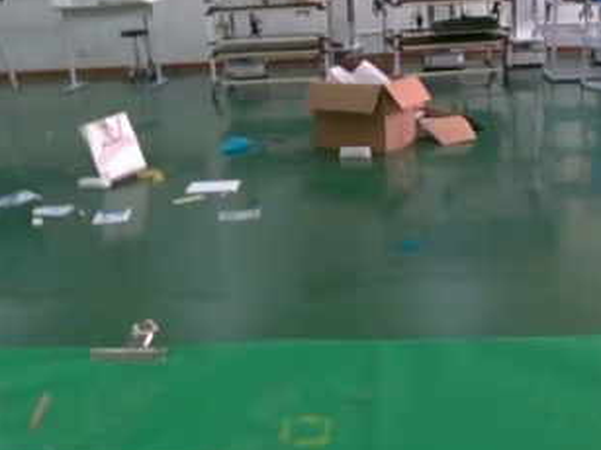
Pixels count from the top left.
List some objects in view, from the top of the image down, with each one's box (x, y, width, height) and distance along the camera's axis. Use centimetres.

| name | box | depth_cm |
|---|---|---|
| flattened brown cardboard | [309, 76, 120, 79] | 419.8 |
| flattened brown cardboard | [419, 115, 57, 32] | 454.9 |
| silver binder clip | [90, 319, 76, 41] | 80.2 |

